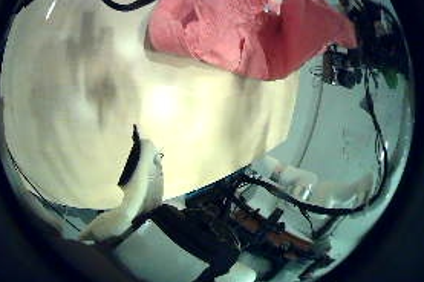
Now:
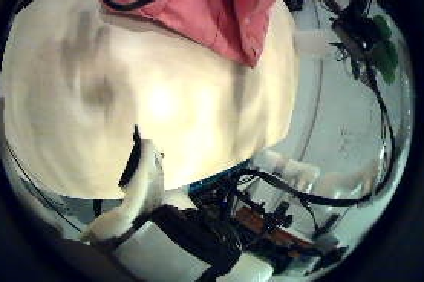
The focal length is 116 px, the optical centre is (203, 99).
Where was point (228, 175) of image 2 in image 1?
[226, 182]
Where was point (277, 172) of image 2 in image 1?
[275, 178]
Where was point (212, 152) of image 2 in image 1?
[207, 166]
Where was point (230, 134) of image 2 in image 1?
[226, 147]
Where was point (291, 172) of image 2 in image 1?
[288, 178]
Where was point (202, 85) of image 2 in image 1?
[196, 106]
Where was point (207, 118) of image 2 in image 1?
[202, 137]
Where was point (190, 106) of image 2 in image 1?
[184, 128]
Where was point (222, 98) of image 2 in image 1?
[217, 116]
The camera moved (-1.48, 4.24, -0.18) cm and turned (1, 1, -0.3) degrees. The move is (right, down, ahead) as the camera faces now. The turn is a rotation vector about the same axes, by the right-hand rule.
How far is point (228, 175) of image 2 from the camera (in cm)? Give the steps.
Match in image 1: (226, 182)
Lens distortion: too large to triangulate
Depth ≈ 40.6 cm
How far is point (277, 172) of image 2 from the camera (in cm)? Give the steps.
Match in image 1: (275, 178)
Lens distortion: too large to triangulate
Depth ≈ 38.1 cm
